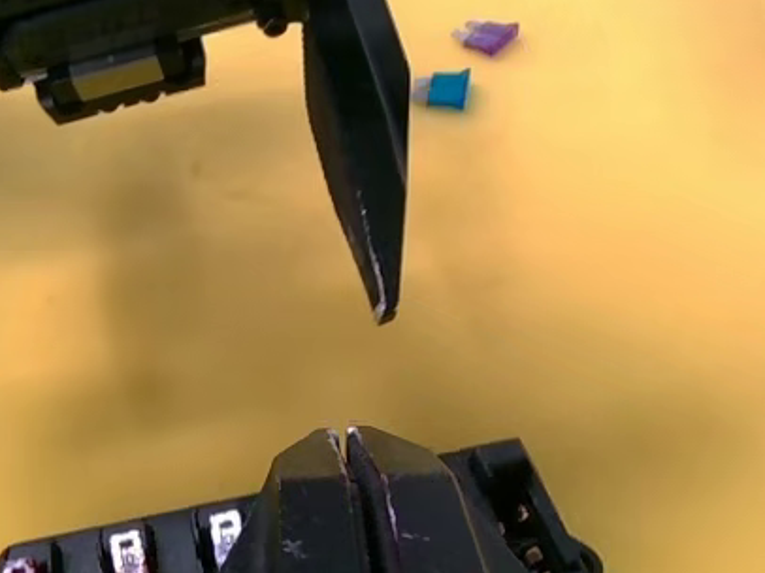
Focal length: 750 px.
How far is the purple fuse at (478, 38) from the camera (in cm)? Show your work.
Physical size ≈ 1.9 cm
Opposite edges: (456, 38), (513, 38)
Size in the image = 513 − 456 = 57 px
Distance = focal length × physical size / size in the image = 750 × 1.9 / 57 = 25.0 cm
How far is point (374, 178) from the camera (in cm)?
12.1
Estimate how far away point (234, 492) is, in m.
0.146
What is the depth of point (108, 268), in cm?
18.9
